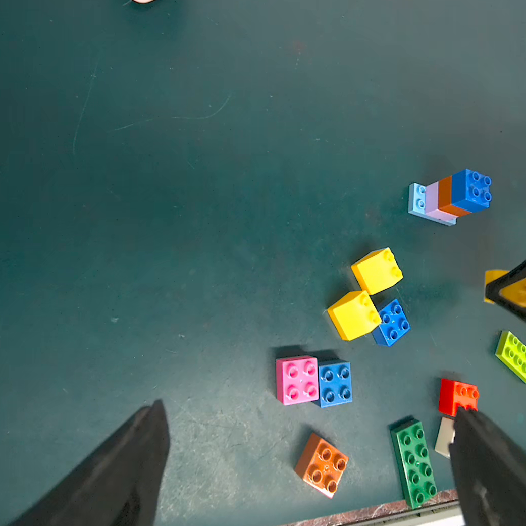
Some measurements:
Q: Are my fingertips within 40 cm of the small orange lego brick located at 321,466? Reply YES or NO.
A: YES
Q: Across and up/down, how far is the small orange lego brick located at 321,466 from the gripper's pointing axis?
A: 0.8 cm right / 19.2 cm down
